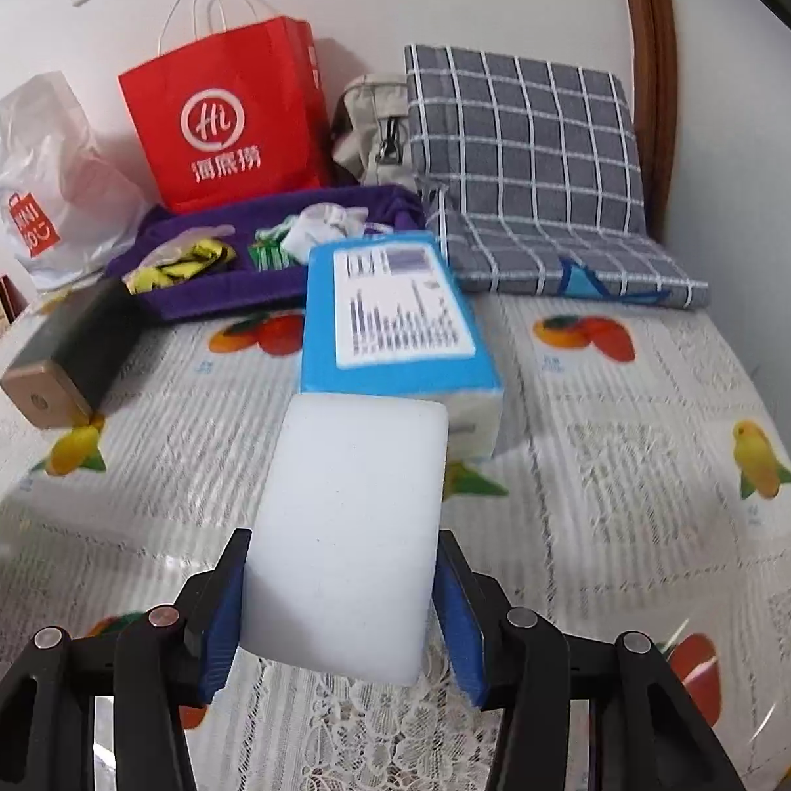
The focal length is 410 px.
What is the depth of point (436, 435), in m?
0.11
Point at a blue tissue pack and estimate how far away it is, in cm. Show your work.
Location: (391, 325)
Endpoints: (304, 337), (486, 349)
Span in pixels = √((486 − 304)² + (349 − 337)²) = 182 px
Real span ≈ 8.9 cm
Depth = focal length × real span / span in pixels = 410 × 8.9 / 182 = 20.0 cm
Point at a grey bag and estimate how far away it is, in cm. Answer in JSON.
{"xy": [369, 127], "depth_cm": 37.7}
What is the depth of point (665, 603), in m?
0.14
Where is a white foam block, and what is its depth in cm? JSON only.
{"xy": [343, 541], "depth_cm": 9.7}
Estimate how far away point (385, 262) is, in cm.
23.0
